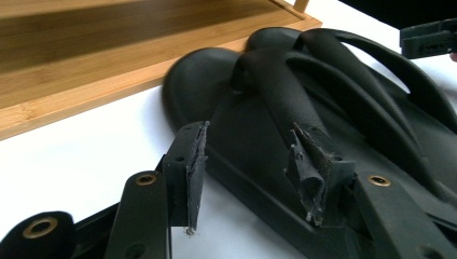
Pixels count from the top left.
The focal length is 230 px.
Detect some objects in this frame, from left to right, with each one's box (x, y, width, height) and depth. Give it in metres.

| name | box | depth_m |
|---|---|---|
| black flip-flop | [164, 49, 293, 209] | 0.138 |
| black flip-flop | [248, 28, 209, 179] | 0.236 |

